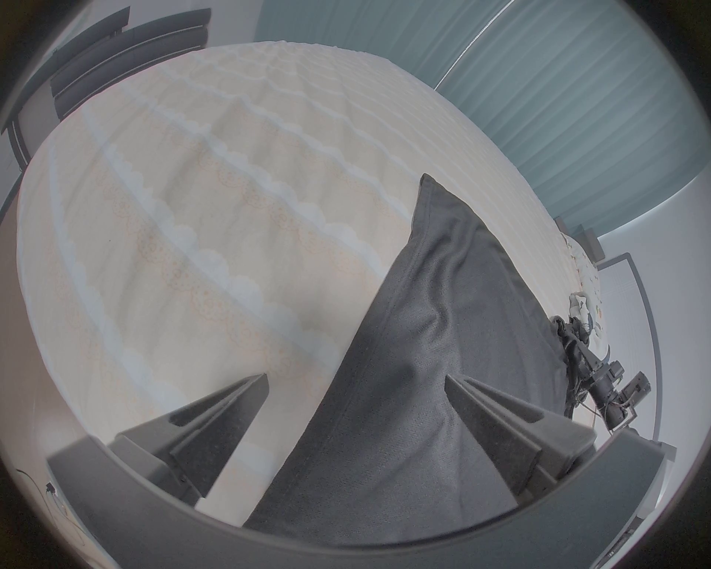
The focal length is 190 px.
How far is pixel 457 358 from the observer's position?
0.475 ft

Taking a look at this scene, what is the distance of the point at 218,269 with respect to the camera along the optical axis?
103mm

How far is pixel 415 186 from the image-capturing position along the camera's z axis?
0.214m

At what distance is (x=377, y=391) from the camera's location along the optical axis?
0.114m

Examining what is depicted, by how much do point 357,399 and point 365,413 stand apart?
11 mm

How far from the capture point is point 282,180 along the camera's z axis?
140mm

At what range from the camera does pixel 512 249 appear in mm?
292

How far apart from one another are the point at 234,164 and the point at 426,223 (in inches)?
7.28

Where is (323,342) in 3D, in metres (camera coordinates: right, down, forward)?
(-0.020, 0.035, 0.115)

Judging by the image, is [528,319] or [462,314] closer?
[462,314]

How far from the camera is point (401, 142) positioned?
247 millimetres

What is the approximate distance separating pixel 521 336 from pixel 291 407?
28.6 cm

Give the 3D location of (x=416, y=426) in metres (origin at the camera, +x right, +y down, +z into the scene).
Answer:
(0.043, 0.100, 0.114)

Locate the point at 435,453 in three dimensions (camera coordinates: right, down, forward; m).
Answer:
(0.062, 0.130, 0.112)

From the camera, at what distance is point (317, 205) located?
0.479 feet

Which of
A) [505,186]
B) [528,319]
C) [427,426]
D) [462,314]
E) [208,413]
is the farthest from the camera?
[505,186]

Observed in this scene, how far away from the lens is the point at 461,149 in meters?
0.373

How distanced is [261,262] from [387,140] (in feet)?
0.798

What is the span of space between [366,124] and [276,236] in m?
0.231

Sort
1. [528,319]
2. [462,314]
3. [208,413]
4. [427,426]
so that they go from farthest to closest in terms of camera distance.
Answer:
1. [528,319]
2. [462,314]
3. [427,426]
4. [208,413]

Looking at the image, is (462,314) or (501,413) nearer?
(501,413)

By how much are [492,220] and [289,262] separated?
34.9cm
